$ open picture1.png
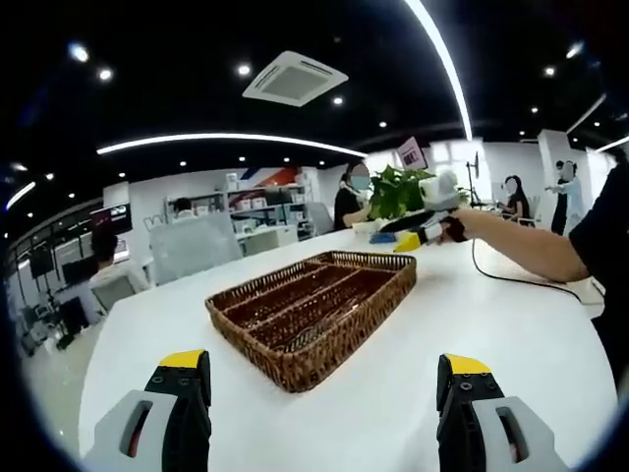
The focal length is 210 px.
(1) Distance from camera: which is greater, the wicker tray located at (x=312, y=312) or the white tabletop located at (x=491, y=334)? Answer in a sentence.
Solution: Measured from the camera, the farther of the wicker tray located at (x=312, y=312) and the white tabletop located at (x=491, y=334) is the wicker tray.
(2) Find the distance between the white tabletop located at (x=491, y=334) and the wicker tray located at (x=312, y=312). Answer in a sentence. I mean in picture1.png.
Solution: The white tabletop located at (x=491, y=334) and the wicker tray located at (x=312, y=312) sit about 0.8 ft from each other.
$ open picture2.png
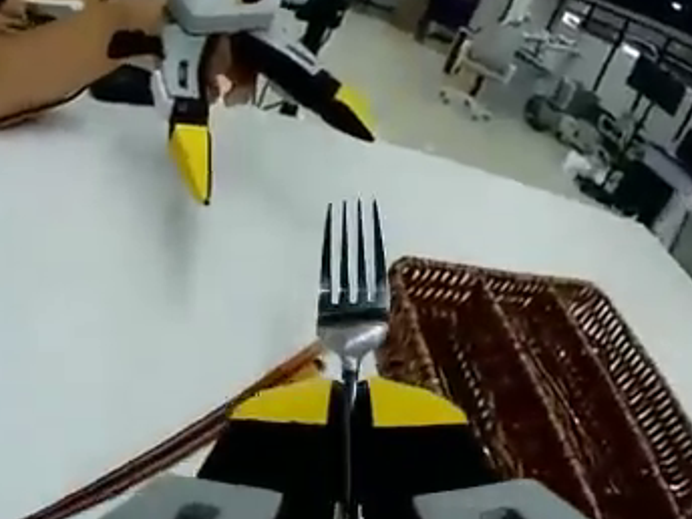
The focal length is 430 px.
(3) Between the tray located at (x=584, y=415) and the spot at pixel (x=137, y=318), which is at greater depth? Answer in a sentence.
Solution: In terms of distance to the camera, between the tray located at (x=584, y=415) and the spot at pixel (x=137, y=318) the larger belongs to the tray located at (x=584, y=415).
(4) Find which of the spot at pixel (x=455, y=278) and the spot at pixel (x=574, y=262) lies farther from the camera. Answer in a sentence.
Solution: Between the spot at pixel (x=455, y=278) and the spot at pixel (x=574, y=262), the one lying at greater depth is the spot at pixel (x=574, y=262).
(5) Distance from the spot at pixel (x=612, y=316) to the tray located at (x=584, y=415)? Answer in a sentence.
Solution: A string stretched from the tray located at (x=584, y=415) to the spot at pixel (x=612, y=316) would measure 0.4 ft.
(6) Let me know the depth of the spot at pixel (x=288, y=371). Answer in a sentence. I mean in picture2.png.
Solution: Along the camera's viewing axis, the spot at pixel (x=288, y=371) is 0.8 ft out.
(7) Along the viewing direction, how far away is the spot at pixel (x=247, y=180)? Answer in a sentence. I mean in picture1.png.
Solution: The estimated depth of the spot at pixel (x=247, y=180) from the camera is 15.6 ft.
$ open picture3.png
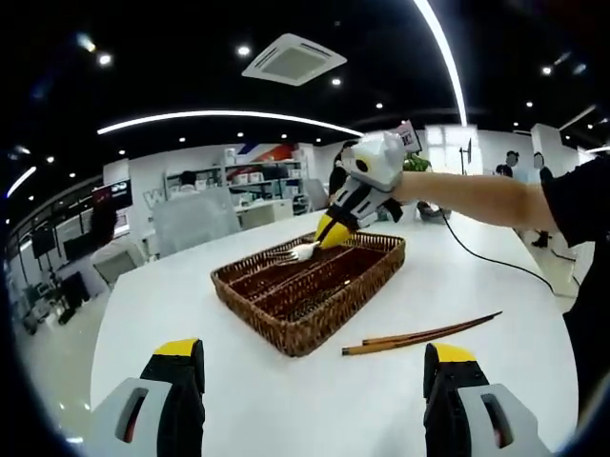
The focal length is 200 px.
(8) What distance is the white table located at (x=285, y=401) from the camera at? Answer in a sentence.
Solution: Seen from the camera, the white table located at (x=285, y=401) lies at a depth of 0.5 ft.
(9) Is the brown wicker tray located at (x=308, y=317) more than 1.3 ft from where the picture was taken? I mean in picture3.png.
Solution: no
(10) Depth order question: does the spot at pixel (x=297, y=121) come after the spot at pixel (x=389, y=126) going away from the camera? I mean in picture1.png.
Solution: no
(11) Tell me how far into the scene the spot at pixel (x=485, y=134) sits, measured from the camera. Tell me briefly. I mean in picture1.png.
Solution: The spot at pixel (x=485, y=134) sits 10.1 ft from the camera.
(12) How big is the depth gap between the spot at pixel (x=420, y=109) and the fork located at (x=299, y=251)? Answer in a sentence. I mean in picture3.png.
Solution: The extra depth of the spot at pixel (x=420, y=109) over the fork located at (x=299, y=251) is 9.5 ft.
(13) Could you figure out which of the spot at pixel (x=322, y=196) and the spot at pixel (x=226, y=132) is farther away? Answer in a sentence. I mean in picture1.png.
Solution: Checking the spot at pixel (x=322, y=196) against the spot at pixel (x=226, y=132), the farther from the camera turns out to be the spot at pixel (x=322, y=196).
